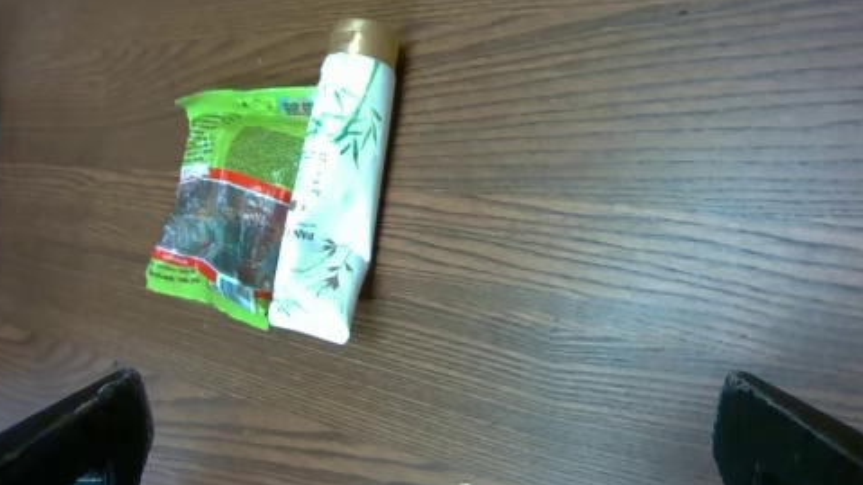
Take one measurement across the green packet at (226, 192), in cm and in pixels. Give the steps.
Physical span ≈ 16.1 cm
Opposite edges: (204, 302), (247, 92)
Span in the image = sqrt((247 - 204)^2 + (302 - 92)^2) = 214 px
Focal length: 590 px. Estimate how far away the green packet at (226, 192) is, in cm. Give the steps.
Distance from the camera = focal length * physical span / span in the image = 590 * 16.1 / 214 = 44.4 cm
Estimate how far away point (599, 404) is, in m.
0.31
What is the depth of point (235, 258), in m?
0.41
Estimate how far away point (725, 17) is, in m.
0.33
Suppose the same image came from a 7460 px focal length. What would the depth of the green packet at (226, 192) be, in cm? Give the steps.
Distance from the camera = focal length * physical span / span in the image = 7460 * 16.1 / 214 = 561.2 cm
